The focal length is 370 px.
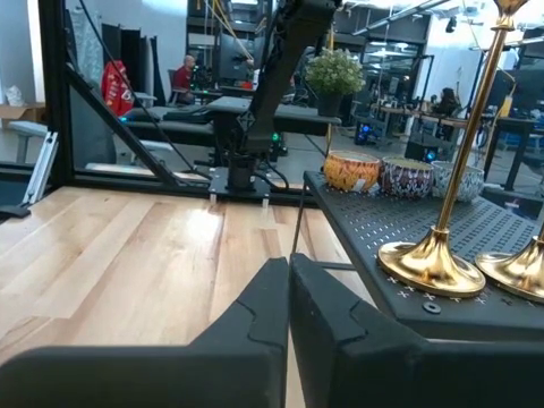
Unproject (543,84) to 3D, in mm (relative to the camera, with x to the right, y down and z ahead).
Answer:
(2798, -1235, 3868)

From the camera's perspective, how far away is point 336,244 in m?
0.609

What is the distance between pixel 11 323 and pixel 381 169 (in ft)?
1.387

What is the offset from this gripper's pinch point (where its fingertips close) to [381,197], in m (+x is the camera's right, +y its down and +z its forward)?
(0.116, -0.026, 0.308)

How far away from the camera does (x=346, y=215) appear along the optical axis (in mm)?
342

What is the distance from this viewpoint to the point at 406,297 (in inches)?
8.41

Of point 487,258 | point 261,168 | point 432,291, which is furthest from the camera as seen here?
point 261,168

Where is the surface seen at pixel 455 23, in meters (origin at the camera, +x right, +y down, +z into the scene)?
(1.962, -1.942, 3.998)

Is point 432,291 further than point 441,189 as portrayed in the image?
No

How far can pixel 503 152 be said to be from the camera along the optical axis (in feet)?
12.085

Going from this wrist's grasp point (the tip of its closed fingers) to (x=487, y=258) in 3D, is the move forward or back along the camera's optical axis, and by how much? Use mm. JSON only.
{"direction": "forward", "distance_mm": 163}

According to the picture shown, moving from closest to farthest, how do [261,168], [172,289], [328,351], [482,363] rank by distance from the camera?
1. [482,363]
2. [328,351]
3. [172,289]
4. [261,168]

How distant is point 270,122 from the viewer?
690 mm

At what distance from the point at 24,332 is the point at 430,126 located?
161.43 inches

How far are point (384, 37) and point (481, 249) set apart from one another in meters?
4.343

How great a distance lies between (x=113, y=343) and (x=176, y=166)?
72.9cm

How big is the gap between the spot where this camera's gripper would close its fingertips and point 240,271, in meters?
0.389

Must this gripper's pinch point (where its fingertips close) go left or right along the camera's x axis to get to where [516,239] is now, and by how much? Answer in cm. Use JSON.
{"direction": "right", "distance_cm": 21.3}

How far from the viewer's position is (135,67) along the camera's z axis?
2.429 metres

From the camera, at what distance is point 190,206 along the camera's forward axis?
0.703 metres

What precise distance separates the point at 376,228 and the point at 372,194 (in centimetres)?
11.8

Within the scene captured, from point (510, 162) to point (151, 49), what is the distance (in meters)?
3.472

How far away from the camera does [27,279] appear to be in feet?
1.361

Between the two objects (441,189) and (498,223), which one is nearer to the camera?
(498,223)

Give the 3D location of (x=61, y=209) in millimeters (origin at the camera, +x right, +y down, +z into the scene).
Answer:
(-365, 9, 622)

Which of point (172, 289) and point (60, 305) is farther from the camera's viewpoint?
point (172, 289)

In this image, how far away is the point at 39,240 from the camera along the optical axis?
0.503 m
